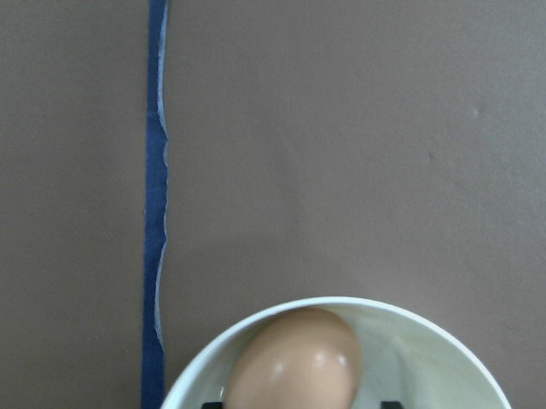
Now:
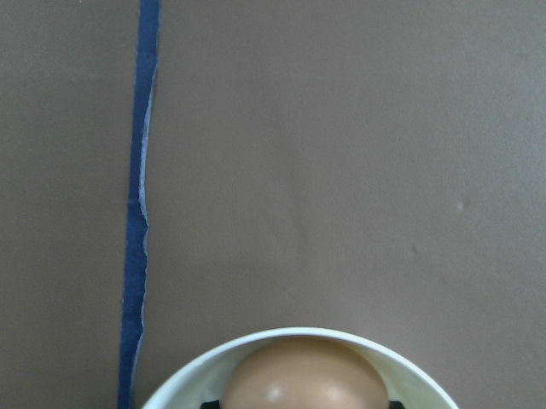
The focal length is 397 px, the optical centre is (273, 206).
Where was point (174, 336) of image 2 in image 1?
[197, 244]
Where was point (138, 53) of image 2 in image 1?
out of view
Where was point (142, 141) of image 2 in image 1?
[158, 54]
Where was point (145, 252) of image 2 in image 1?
[165, 164]
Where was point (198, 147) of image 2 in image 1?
[215, 59]
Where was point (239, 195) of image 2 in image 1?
[257, 105]
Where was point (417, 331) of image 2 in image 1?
[436, 235]
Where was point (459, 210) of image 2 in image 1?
[477, 116]
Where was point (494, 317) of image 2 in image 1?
[512, 220]
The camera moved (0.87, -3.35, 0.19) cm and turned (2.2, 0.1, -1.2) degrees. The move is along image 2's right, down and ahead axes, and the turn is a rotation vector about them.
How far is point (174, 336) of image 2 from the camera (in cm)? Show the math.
Same point in image 1: (197, 244)
Lens distortion: small
Corrected for the turn = (197, 244) rotated by (-2.2, -0.1, 1.2) degrees = (195, 258)
Shift in y = 258 - 336 = -78 px
Pixels from centre = 258 - 206 = 52 px
Depth = (focal length * move down - pixels from centre * move ahead) / shift = (397 * (-3.35) - 52 * 0.19) / (-78) = (-1329.95 - 9.88) / (-78) = -1339.83 / (-78) = 17.2 cm
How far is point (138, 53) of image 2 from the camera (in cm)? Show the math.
Same point in image 1: out of view, so can't triangulate
Estimated depth ~ 18.3 cm
